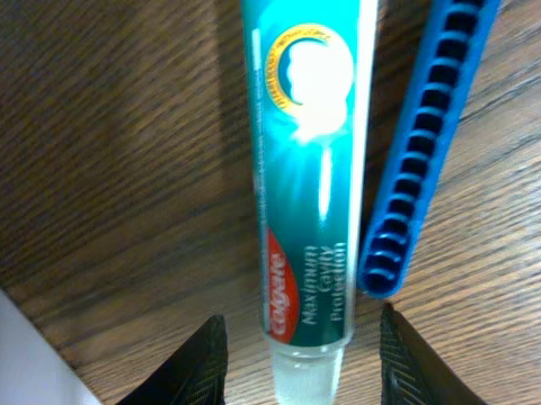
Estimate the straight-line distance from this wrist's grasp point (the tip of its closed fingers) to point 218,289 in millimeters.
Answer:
25

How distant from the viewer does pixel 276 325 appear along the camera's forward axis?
0.08 meters

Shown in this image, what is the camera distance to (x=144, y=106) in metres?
0.10

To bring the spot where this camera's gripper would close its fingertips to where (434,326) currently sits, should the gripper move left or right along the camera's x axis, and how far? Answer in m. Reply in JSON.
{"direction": "right", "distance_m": 0.038}

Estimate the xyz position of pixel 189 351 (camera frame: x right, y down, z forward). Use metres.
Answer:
(-0.016, 0.030, 0.074)

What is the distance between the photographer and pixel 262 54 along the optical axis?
0.06 m

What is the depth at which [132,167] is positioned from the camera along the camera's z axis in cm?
10.2

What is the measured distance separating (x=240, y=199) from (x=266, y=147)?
0.03 meters

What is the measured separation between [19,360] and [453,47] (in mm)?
151

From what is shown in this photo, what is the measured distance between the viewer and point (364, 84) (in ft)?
0.21

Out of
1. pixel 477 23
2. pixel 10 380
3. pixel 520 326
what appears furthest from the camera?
pixel 10 380

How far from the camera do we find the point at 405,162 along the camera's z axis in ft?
0.24

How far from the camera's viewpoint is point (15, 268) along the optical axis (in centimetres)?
12.5

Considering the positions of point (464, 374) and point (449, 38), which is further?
point (464, 374)

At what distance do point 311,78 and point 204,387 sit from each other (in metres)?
0.07

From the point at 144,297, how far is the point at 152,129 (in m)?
0.05

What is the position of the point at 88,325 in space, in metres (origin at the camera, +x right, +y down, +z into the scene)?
(-0.061, 0.041, 0.125)

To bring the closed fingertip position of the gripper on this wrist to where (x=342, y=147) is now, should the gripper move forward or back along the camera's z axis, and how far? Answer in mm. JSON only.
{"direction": "back", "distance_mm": 28}

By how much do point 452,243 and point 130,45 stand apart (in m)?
0.09

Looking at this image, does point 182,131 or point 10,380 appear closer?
point 182,131

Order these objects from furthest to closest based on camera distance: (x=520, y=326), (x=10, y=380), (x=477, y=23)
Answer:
(x=10, y=380) → (x=520, y=326) → (x=477, y=23)

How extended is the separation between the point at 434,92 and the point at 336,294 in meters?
0.04

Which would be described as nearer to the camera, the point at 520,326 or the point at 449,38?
the point at 449,38

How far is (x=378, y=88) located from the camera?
0.08m

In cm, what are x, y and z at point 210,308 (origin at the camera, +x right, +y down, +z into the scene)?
(-1.8, 3.2, 11.0)

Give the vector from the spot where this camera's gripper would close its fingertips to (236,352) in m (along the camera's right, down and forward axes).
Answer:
(-0.016, 0.011, 0.018)

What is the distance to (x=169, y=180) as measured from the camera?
0.327 ft
